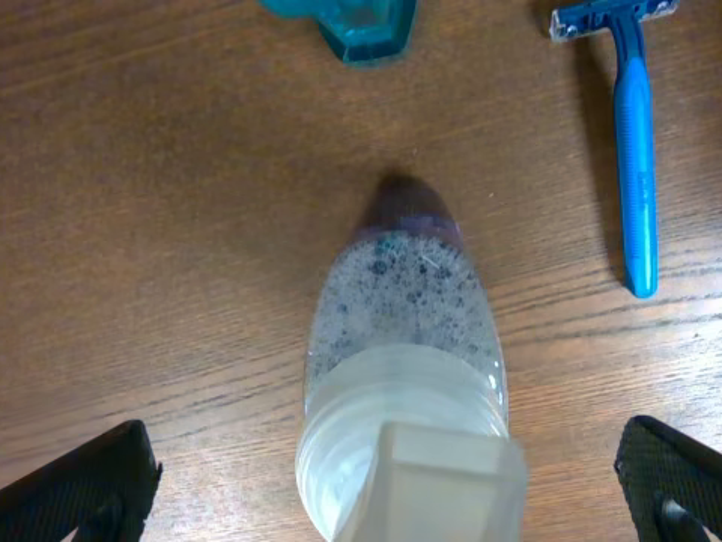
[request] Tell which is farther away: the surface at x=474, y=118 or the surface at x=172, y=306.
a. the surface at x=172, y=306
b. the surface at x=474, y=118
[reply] a. the surface at x=172, y=306
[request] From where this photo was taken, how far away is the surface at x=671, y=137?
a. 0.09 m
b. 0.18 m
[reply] b. 0.18 m
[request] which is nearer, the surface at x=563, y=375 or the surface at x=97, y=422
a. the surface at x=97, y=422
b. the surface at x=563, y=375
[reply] b. the surface at x=563, y=375
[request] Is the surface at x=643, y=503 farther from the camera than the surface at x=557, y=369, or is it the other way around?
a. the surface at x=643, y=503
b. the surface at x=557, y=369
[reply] b. the surface at x=557, y=369
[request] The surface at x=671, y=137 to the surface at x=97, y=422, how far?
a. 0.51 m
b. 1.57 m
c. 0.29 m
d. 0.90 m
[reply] c. 0.29 m
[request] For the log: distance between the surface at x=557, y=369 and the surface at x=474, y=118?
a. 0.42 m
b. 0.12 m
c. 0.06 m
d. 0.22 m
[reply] b. 0.12 m
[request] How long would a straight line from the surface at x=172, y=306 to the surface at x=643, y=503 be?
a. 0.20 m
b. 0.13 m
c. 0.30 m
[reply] a. 0.20 m
